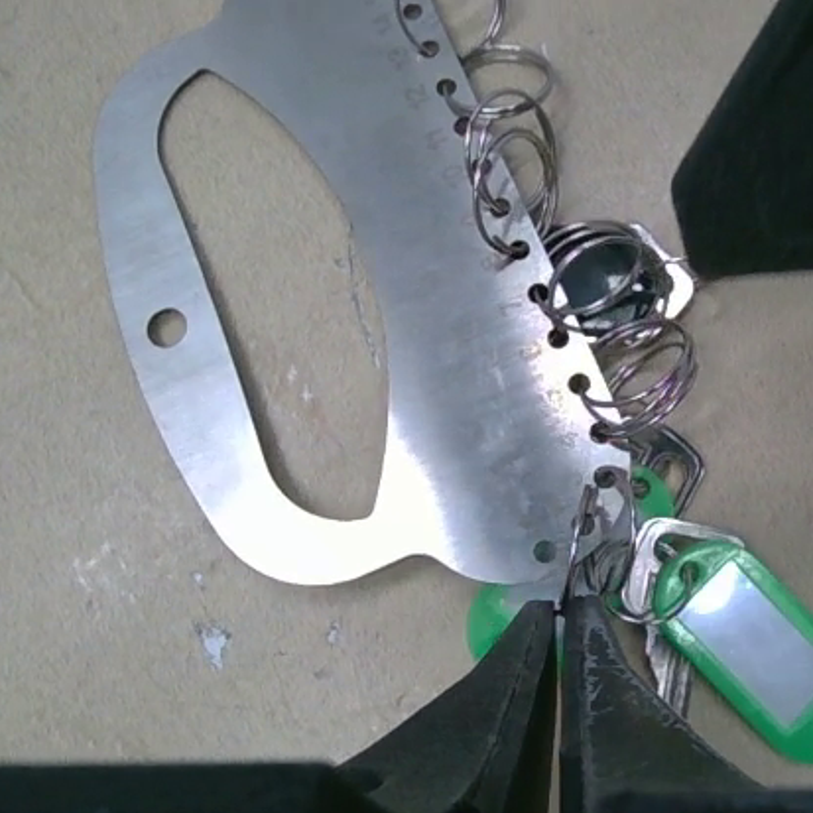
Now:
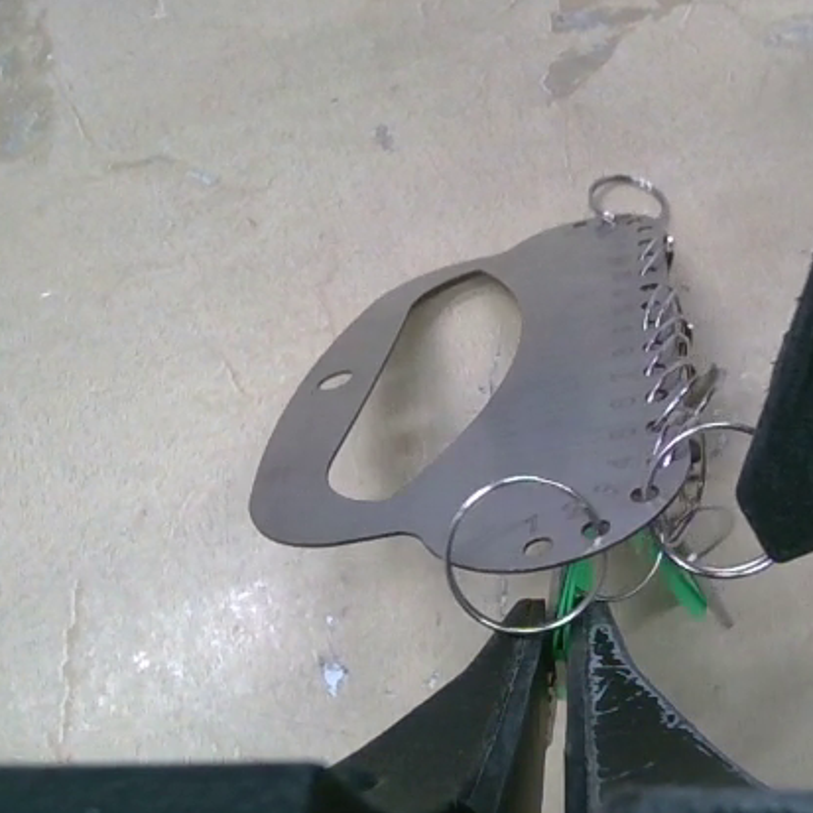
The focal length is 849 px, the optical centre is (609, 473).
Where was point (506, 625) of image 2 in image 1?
on the gripper
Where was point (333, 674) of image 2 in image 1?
[214, 641]
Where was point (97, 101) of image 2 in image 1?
out of view
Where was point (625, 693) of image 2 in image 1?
on the gripper
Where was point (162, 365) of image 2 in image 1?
out of view
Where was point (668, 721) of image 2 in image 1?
on the gripper
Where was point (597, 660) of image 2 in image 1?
on the gripper
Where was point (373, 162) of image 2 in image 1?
out of view
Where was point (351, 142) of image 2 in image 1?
out of view
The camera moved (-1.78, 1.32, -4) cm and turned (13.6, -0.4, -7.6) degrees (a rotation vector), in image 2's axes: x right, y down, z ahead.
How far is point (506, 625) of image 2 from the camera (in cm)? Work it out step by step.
Match in image 1: it moves with the camera, so can't triangulate
Depth ≈ 12.6 cm
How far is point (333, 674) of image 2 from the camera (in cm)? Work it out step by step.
Match in image 1: (214, 641)
Lens distortion: small
Corrected for the turn = (214, 641) rotated by (-13.6, 0.4, 7.6) degrees = (159, 804)
Parallax in x = 159 - 333 = -174 px
Pixels from centre = 159 - 609 = -450 px
Depth = (focal length × move right - pixels from centre × move ahead) / parallax = (849 × (-1.78) - (-450) × (-4)) / (-174) = (-1511.22 - 1800) / (-174) = -3311.22 / (-174) = 19.0 cm
